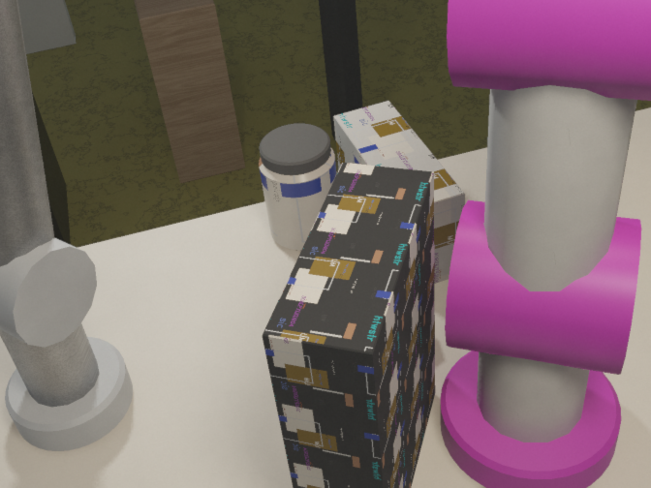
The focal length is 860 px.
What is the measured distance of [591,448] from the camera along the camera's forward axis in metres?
0.617

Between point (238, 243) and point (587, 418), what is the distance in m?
0.389

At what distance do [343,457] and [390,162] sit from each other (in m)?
0.341

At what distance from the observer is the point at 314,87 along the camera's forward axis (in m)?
2.865

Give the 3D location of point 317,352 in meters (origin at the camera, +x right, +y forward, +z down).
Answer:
(-0.004, 0.459, 0.058)

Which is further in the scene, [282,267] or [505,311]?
[282,267]

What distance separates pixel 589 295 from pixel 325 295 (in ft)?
0.532

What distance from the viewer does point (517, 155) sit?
0.471 m

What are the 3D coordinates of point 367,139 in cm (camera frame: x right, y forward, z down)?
(4.0, 81.7, -9.9)

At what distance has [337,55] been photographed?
7.493ft

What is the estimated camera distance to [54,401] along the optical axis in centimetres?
68.4

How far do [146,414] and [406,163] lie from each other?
1.048 ft

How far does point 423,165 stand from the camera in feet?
2.558

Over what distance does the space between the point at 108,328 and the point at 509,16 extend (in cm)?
52.3

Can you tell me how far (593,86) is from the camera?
0.424m

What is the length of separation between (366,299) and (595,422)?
0.839 ft

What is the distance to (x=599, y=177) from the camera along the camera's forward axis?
470mm

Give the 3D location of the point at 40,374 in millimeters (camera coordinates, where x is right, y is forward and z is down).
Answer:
(-222, 661, 101)

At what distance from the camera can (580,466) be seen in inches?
23.98
